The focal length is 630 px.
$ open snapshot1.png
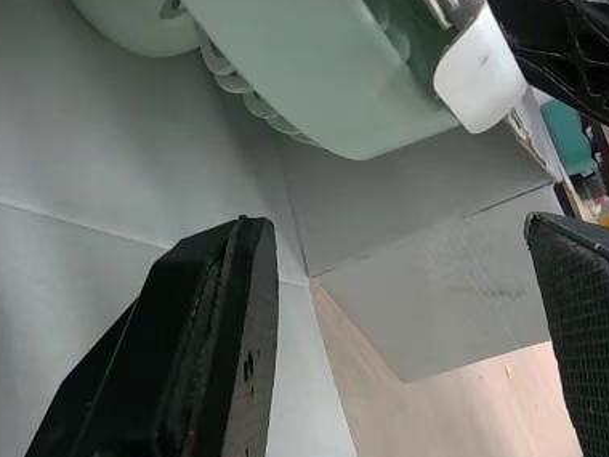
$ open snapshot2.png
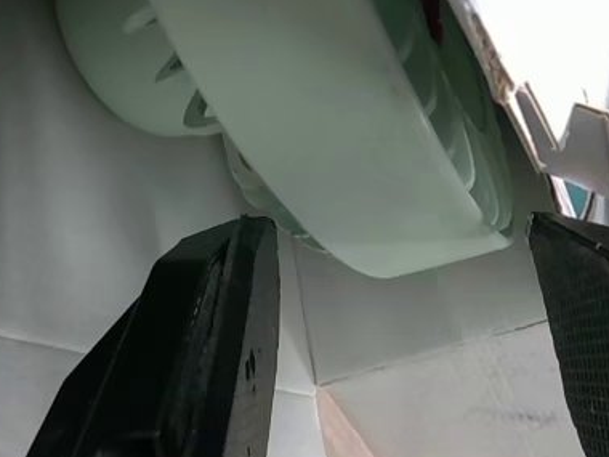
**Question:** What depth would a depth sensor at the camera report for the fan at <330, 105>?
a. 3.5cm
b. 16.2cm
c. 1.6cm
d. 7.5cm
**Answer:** d

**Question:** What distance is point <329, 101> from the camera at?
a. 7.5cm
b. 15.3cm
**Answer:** a

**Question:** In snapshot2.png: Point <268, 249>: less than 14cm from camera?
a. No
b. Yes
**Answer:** b

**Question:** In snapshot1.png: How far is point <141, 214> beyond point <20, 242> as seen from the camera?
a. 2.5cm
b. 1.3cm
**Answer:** a

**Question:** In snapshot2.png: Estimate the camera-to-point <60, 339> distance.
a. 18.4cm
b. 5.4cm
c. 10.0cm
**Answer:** c

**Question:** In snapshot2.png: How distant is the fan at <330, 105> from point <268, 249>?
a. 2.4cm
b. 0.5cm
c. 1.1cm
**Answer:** a

